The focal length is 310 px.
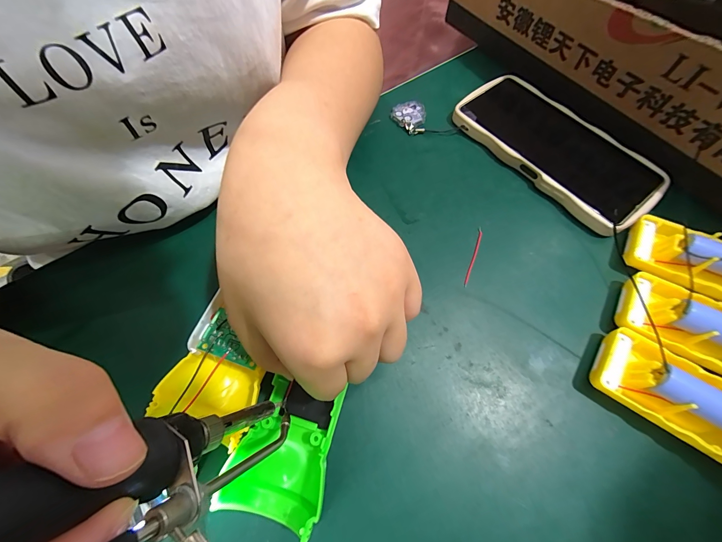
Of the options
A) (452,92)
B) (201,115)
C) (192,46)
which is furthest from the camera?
(452,92)

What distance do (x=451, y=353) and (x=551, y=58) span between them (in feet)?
0.904

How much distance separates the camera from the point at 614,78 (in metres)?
0.241

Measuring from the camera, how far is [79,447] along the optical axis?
0.220 feet

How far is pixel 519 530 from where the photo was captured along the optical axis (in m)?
0.159

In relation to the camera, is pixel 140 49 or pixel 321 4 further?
pixel 321 4

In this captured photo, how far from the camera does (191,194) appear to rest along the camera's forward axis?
0.209m

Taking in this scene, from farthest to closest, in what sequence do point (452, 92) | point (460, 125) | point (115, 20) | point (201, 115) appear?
point (452, 92), point (460, 125), point (201, 115), point (115, 20)

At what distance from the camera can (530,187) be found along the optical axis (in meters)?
0.253

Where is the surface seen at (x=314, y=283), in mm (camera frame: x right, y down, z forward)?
(-17, 5, 112)

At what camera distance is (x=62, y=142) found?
14.3cm

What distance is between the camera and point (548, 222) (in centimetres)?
24.3

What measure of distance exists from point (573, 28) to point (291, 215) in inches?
11.47

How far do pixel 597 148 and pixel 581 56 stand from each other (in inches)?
2.97

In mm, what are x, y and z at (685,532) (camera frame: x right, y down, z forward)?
(171, 138, 162)

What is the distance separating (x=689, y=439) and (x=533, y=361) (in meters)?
0.079

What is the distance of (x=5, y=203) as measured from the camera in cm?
14.4

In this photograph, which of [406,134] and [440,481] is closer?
[440,481]

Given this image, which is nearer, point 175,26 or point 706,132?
point 175,26

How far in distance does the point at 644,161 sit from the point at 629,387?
18.5 cm

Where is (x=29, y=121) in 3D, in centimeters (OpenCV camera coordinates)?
(-14.0, -6.3, 12.9)

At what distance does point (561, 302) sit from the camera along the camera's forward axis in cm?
21.2

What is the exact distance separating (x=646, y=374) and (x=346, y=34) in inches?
11.34
